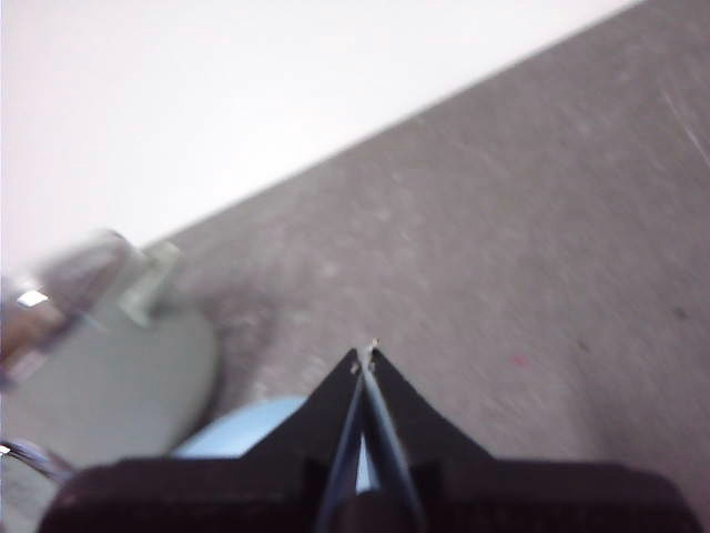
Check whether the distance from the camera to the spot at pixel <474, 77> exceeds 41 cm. Yes.
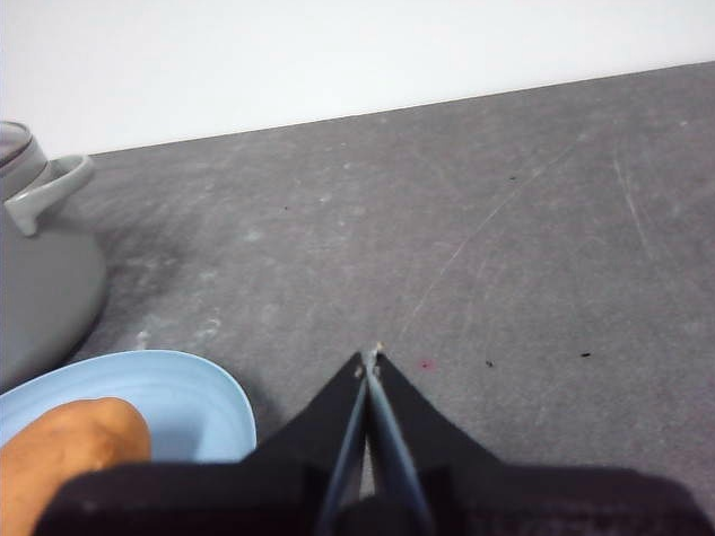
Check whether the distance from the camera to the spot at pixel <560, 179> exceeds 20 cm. Yes.
